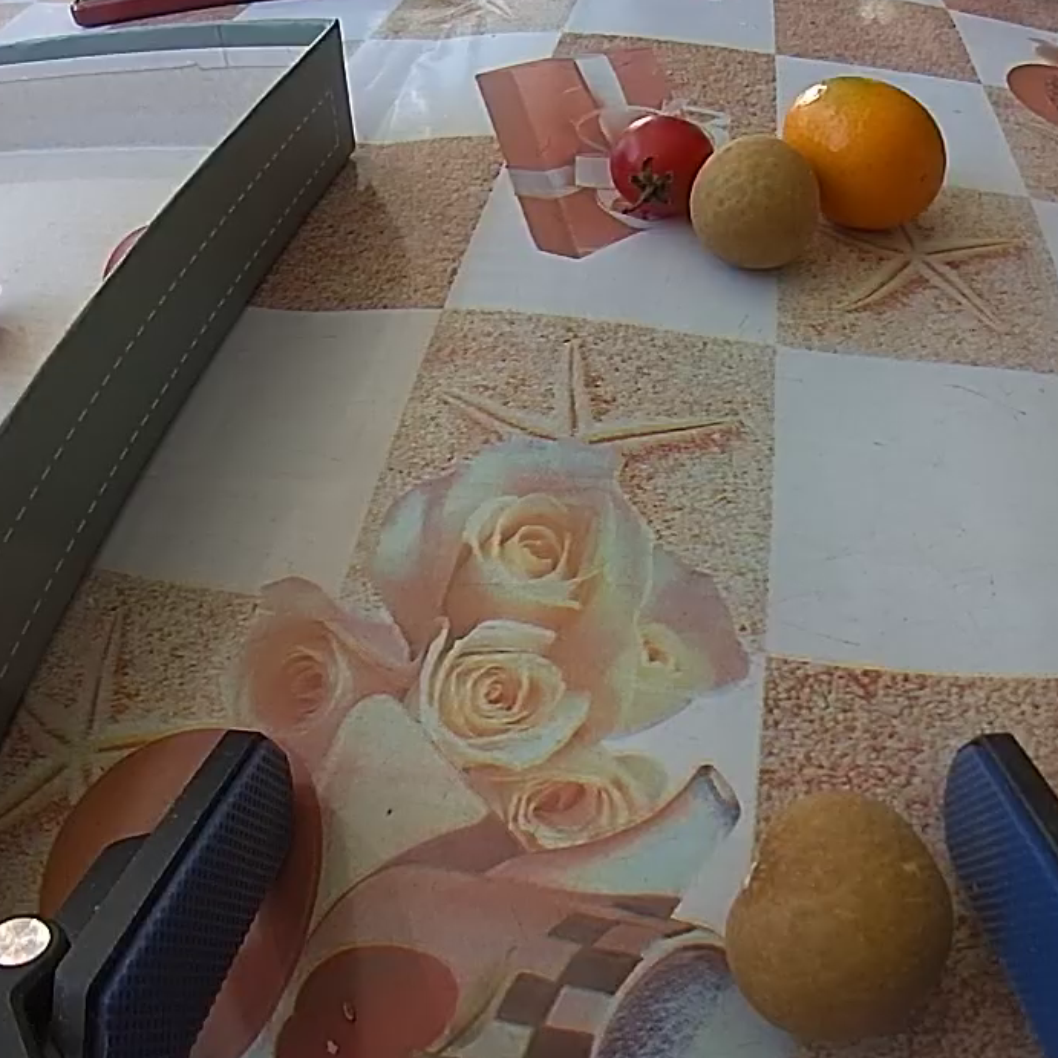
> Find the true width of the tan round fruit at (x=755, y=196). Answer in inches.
Roughly 1.0 inches.
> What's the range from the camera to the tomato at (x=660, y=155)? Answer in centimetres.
That's 18.3 centimetres.
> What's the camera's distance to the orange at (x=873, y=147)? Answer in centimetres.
Approximately 17.5 centimetres.
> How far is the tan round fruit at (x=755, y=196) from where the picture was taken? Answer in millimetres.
It's roughly 170 millimetres from the lens.
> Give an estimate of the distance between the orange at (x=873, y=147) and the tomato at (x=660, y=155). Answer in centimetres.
The distance is about 4.3 centimetres.
